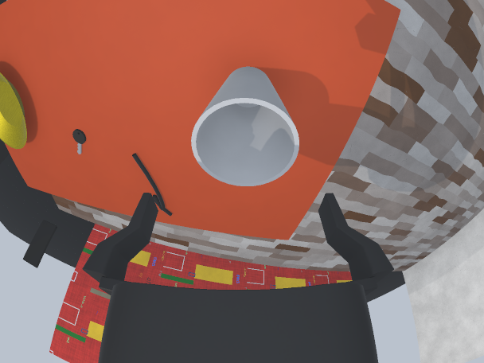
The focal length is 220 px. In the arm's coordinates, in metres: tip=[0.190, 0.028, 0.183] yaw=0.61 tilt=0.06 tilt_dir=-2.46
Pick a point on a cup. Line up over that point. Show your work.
Cup: pixel (245, 132)
Going straight down, the gripper lands at: (245, 101)
Gap right in the picture ~ 0.001 m
Gap up in the picture ~ -0.012 m
Picture right, in the arm's axes = (cos(yaw), sin(yaw)) = (cos(0.61), sin(0.61)) = (0.820, 0.573)
Picture up, in the arm's axes = (-sin(yaw), cos(yaw)) = (-0.573, 0.820)
Move = gap right * picture right + gap up * picture up = 0.001 * (0.820, 0.573) + (-0.012) * (-0.573, 0.820) = (0.008, -0.009) m
New position = tip + move = (0.190, 0.028) + (0.008, -0.009) = (0.198, 0.019) m
Length of the move = sqrt(0.008**2 + (-0.009)**2) = 0.012 m
Lined up before the move (within 0.02 m)? 0.012 < 0.02, so yes
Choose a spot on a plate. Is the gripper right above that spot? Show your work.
Plate: pixel (9, 111)
Going straight down, the gripper lands at: (245, 101)
Gap right in the picture ~ -0.413 m
Gap up in the picture ~ 0.025 m (as if seen from straight overhead; perspective puts the point's pixel below the landing spot)
Picture right, in the arm's axes = (cos(yaw), sin(yaw)) = (cos(0.61), sin(0.61)) = (0.820, 0.573)
Picture up, in the arm's axes = (-sin(yaw), cos(yaw)) = (-0.573, 0.820)
Move = gap right * picture right + gap up * picture up = -0.413 * (0.820, 0.573) + 0.025 * (-0.573, 0.820) = (-0.353, -0.216) m
New position = tip + move = (0.190, 0.028) + (-0.353, -0.216) = (-0.163, -0.188) m
Length of the move = sqrt((-0.353)**2 + (-0.216)**2) = 0.414 m
Lined up (within 0.02 m)? 0.414 >= 0.02, so no
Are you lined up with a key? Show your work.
Key: pixel (79, 138)
Going straight down, the gripper lands at: (245, 101)
Gap right in the picture ~ -0.242 m
Gap up in the picture ~ -0.046 m
Picture right, in the arm's axes = (cos(yaw), sin(yaw)) = (cos(0.61), sin(0.61)) = (0.820, 0.573)
Picture up, in the arm's axes = (-sin(yaw), cos(yaw)) = (-0.573, 0.820)
Move = gap right * picture right + gap up * picture up = -0.242 * (0.820, 0.573) + (-0.046) * (-0.573, 0.820) = (-0.172, -0.176) m
New position = tip + move = (0.190, 0.028) + (-0.172, -0.176) = (0.018, -0.148) m
Length of the move = sqrt((-0.172)**2 + (-0.176)**2) = 0.246 m
Lined up (within 0.02 m)? 0.246 >= 0.02, so no
